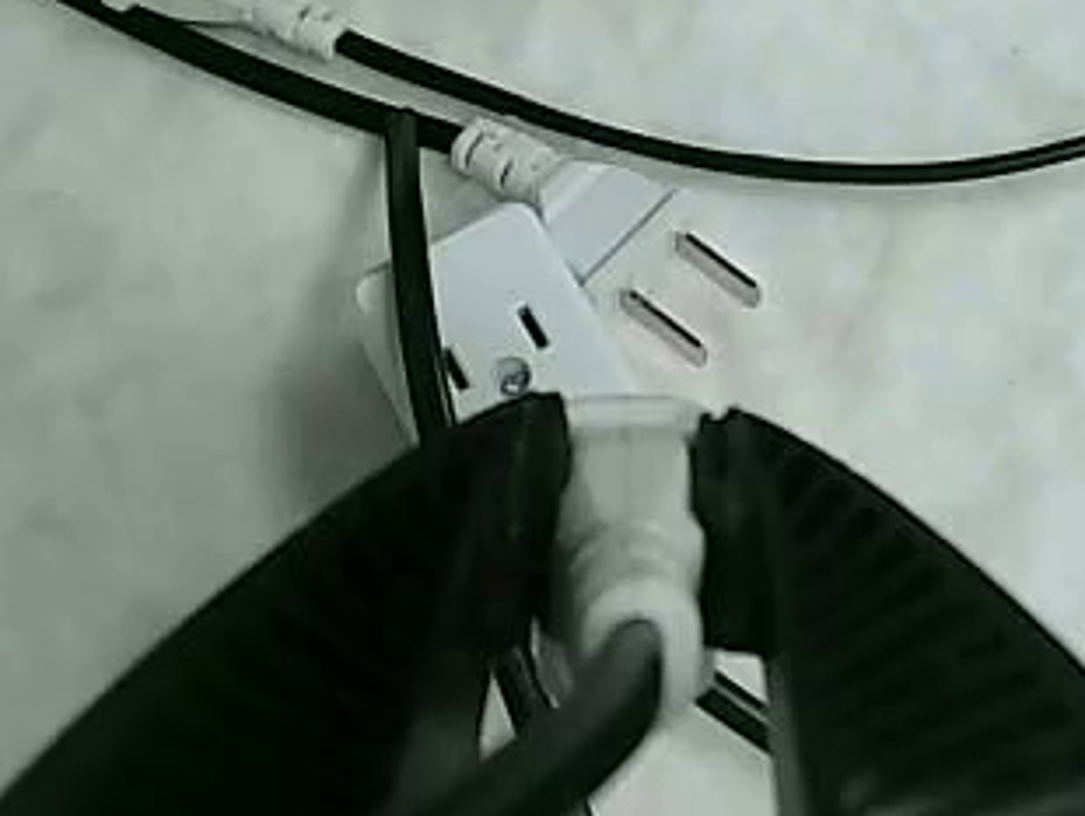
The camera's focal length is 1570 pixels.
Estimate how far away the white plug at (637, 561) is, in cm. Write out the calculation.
Physical size ≈ 1.2 cm
Endpoints: (553, 564), (700, 559)
Apparent size = √((700 − 553)² + (564 − 559)²) = 147 px
Distance = focal length × physical size / apparent size = 1570 × 1.2 / 147 = 12.8 cm
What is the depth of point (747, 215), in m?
0.245
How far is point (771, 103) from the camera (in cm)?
25.4
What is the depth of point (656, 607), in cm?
11.6
